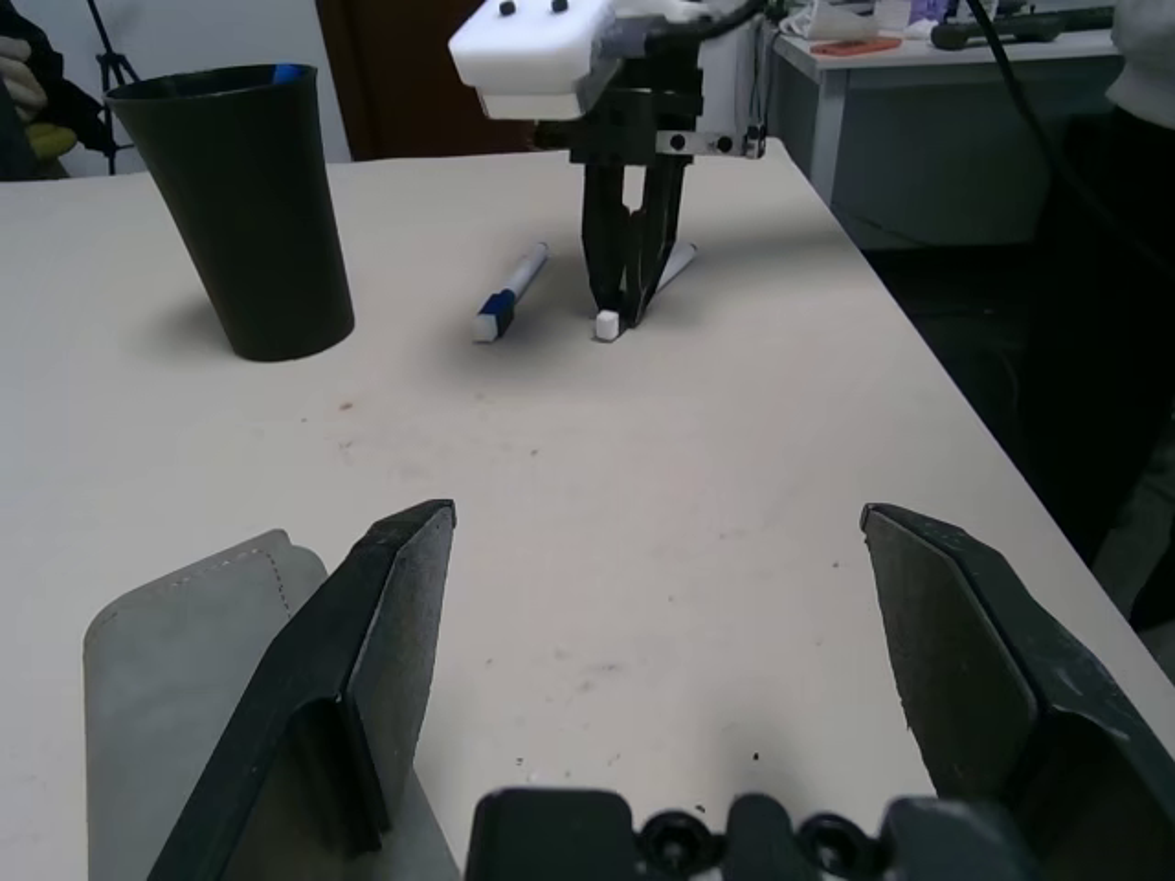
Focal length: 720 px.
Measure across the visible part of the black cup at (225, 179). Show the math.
Real span ≈ 13.2 cm
Endpoints: (209, 71), (253, 358)
Span in the image = √((253 − 209)² + (358 − 71)²) = 290 px
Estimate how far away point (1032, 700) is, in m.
0.07
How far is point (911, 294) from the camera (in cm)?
196.1
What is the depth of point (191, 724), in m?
0.15
